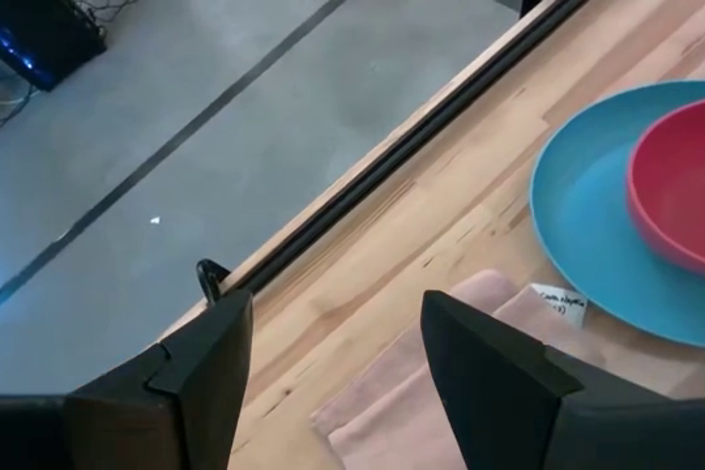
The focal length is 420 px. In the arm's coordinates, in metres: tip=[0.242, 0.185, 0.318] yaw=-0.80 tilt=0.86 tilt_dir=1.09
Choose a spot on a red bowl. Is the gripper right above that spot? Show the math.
Red bowl: pixel (676, 154)
Going straight down, the gripper lands at: (441, 408)
Error right in the image ~ 0.227 m
Error up in the image ~ 0.195 m
Image right, in the arm's axes = (cos(yaw), sin(yaw)) = (cos(-0.80), sin(-0.80)) = (0.697, -0.717)
Image up, in the arm's axes = (-sin(yaw), cos(yaw)) = (0.717, 0.697)
Move = error right * image right + error up * image up = 0.227 * (0.697, -0.717) + 0.195 * (0.717, 0.697) = (0.298, -0.027) m
Goal = tip + move = (0.242, 0.185) + (0.298, -0.027) = (0.540, 0.158) m
Distance to move = sqrt(0.298**2 + (-0.027)**2) = 0.299 m
Lined up (within 0.02 m)? 0.299 >= 0.02, so no
